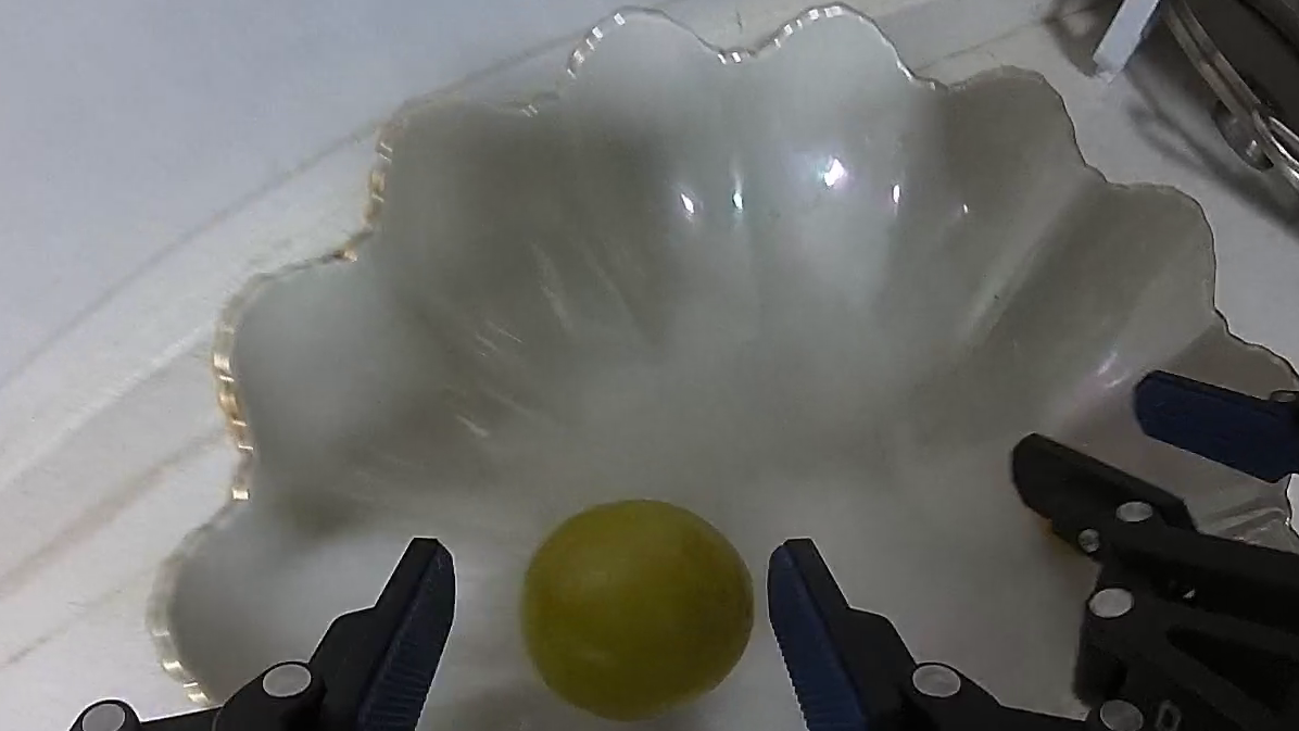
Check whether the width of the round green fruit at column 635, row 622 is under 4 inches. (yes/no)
Yes
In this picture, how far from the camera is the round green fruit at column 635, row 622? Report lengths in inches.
4.6 inches from the camera.
